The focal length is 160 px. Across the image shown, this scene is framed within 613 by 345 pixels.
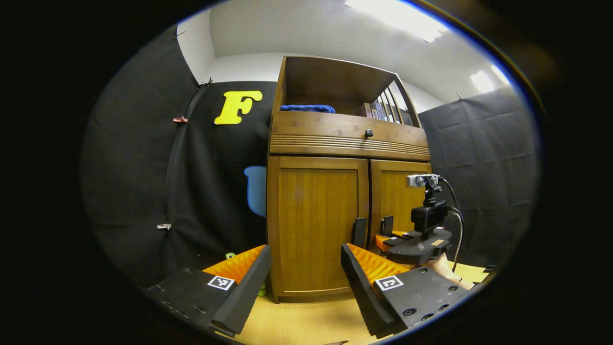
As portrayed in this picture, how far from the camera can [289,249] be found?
36.6 cm

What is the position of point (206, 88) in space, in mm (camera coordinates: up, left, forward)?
(757, 768, 826)

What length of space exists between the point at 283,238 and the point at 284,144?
286 mm

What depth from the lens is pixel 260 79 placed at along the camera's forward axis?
1001mm

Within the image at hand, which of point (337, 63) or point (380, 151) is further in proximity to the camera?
point (337, 63)

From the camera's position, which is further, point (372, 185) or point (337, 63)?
point (337, 63)

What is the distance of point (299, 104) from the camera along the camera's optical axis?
84.4cm

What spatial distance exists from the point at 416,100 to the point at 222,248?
9.258 ft

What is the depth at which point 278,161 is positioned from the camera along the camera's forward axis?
393mm

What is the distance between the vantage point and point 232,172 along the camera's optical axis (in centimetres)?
78.8

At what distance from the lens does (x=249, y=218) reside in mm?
779

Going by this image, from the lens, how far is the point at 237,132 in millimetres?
824

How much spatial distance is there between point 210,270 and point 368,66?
3.107ft

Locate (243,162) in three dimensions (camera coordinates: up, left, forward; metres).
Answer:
(0.076, 0.347, 0.806)

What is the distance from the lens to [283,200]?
38.3 centimetres

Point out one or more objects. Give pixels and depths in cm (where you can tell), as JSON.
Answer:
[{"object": "folded blue cloth", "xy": [307, 109], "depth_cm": 47.8}, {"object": "blue chair", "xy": [256, 189], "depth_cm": 79.4}, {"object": "small dark round knob", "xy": [368, 133], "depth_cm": 41.1}, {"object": "pale wooden floor", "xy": [307, 316]}, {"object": "brown wooden double-door shoe cabinet", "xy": [346, 139], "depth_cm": 41.8}]

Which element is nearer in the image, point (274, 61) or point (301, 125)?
point (301, 125)

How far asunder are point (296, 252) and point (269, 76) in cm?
137.9
